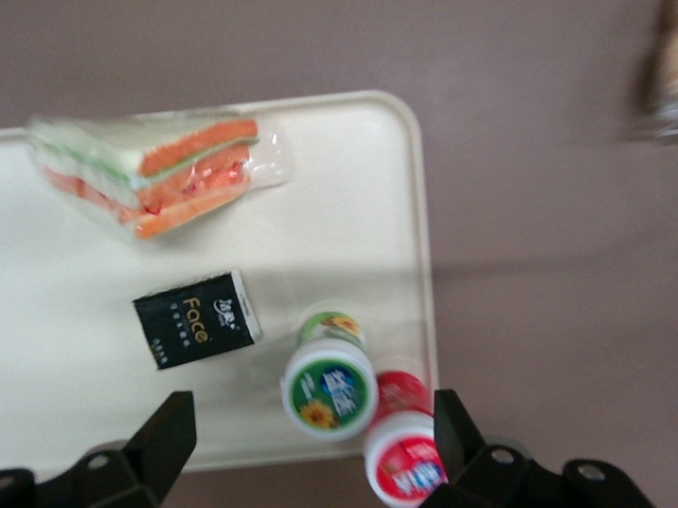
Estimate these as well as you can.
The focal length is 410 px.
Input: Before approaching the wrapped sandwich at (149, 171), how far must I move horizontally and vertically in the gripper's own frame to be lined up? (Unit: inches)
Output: 3.3 inches left, 3.4 inches up
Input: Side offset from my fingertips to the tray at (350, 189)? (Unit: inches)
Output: 0.5 inches right
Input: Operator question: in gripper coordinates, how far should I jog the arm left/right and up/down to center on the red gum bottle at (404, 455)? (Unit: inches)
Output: 1.8 inches right, 2.9 inches down
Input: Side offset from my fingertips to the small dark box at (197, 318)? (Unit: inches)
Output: 3.6 inches left
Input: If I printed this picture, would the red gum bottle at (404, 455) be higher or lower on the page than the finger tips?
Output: lower
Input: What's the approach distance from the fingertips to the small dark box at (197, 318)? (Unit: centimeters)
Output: 12.4 centimeters
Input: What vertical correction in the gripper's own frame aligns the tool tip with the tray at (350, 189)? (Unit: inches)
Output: 3.2 inches up
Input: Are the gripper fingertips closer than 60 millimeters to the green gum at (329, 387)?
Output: no
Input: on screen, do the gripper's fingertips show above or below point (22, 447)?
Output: above
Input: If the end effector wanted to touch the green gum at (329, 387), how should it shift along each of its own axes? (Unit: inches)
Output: 0.1 inches right, 1.3 inches down, 2.9 inches forward
